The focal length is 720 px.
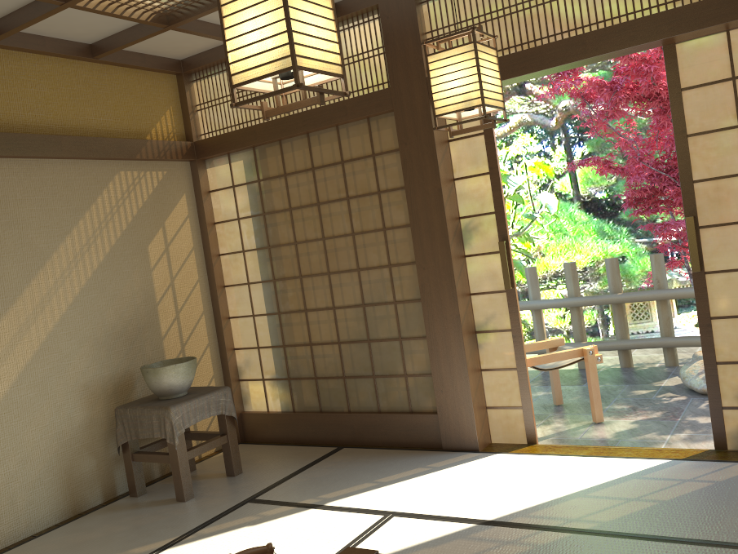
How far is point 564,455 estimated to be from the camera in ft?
13.9

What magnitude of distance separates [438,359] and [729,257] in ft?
5.90

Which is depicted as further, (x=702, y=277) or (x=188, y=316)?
(x=188, y=316)

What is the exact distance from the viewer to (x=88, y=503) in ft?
15.1

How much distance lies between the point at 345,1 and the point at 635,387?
3.82 m

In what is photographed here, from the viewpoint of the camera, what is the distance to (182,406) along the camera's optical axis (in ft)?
14.6

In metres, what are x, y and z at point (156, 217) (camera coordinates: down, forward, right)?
(-0.43, 5.28, -1.55)

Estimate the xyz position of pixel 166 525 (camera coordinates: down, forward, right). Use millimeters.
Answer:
(1390, 4084, -1134)

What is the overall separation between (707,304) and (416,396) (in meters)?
1.91

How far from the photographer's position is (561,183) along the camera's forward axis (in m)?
10.1

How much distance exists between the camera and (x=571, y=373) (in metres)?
6.85

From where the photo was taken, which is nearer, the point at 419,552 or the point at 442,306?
the point at 419,552

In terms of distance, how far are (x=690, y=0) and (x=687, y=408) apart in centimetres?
286

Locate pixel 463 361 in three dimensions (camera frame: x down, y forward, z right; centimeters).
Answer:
(53, 455, 60)

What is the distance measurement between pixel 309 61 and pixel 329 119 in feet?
10.1

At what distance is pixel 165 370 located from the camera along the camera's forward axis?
4565 millimetres

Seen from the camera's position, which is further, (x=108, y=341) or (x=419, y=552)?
(x=108, y=341)

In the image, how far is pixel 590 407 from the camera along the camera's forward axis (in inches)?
219

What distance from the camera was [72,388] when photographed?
15.1 feet

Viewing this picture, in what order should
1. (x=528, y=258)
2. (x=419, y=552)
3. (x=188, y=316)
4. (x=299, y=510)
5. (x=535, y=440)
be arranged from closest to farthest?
(x=419, y=552), (x=299, y=510), (x=535, y=440), (x=188, y=316), (x=528, y=258)

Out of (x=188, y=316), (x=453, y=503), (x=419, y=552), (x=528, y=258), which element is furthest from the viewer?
(x=528, y=258)

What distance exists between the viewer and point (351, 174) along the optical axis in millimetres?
4937

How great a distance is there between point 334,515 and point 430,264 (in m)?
1.64
